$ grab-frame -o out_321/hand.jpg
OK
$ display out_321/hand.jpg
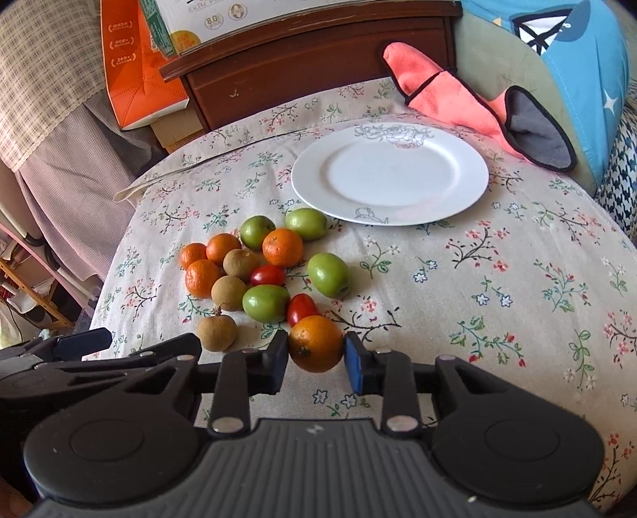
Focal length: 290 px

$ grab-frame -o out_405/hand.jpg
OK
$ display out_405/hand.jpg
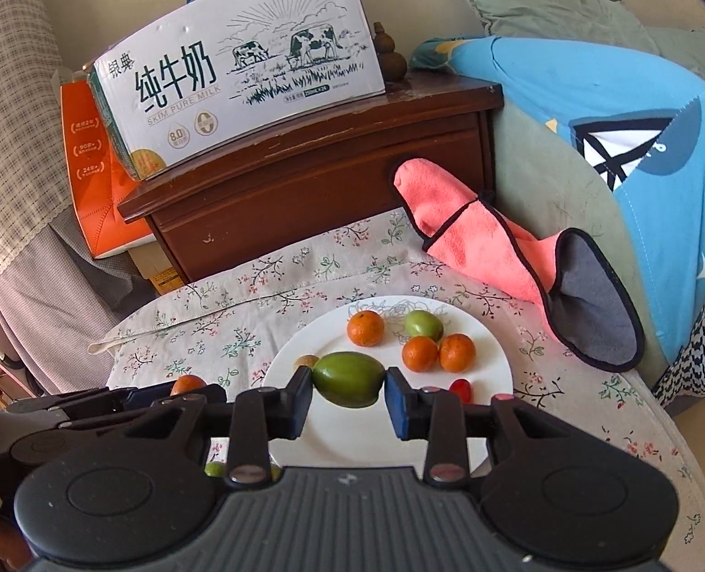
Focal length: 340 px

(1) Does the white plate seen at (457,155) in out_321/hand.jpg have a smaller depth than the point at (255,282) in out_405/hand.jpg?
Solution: yes
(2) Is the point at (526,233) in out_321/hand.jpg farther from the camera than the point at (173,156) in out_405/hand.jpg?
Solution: no
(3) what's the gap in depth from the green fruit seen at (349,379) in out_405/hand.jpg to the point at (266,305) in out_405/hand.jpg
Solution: ~272mm
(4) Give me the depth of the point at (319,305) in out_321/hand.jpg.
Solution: ~212mm
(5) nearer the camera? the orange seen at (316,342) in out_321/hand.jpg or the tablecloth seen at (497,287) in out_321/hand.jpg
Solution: the orange
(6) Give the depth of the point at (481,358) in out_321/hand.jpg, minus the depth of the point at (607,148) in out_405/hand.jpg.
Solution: -34mm
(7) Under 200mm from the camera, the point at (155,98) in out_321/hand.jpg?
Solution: no
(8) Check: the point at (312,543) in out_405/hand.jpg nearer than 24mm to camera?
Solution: no
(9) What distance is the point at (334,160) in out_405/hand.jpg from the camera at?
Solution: ~374mm
